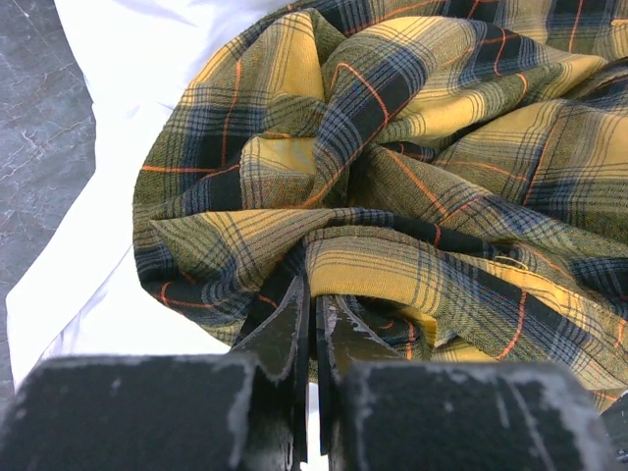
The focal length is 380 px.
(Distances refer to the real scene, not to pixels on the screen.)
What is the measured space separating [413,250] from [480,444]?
107 millimetres

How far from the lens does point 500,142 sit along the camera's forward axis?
0.742 ft

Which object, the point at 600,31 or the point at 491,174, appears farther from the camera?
the point at 600,31

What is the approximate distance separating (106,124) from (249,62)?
0.141 meters

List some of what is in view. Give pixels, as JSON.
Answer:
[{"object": "shirt", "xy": [392, 147]}]

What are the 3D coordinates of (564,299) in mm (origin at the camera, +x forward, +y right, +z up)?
(152, 98, -26)

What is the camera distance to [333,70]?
19.6cm

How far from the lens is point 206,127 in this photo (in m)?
0.202

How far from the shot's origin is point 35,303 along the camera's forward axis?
0.254m

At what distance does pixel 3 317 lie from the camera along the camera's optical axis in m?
0.288

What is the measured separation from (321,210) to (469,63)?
16.0cm

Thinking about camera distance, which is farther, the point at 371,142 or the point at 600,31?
the point at 600,31

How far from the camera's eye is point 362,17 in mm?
224

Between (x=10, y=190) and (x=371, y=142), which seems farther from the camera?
(x=10, y=190)

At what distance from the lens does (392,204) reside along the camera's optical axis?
0.602 ft

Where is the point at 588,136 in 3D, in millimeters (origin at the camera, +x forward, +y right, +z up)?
(194, 137, 50)

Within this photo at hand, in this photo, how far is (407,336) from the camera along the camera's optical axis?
0.135 m

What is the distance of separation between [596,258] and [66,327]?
0.313 m
